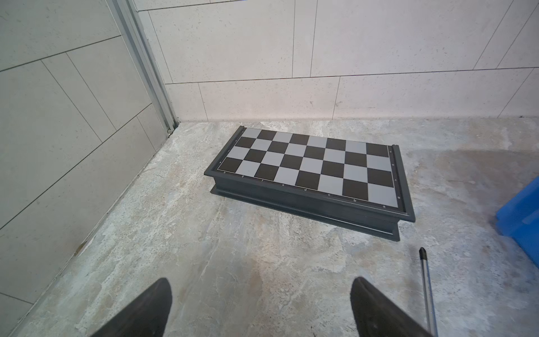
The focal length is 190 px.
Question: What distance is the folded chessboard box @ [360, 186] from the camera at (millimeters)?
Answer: 218 millimeters

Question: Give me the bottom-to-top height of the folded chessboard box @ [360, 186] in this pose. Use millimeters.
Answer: 39 millimeters

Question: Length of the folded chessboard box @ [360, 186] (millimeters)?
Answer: 242 millimeters

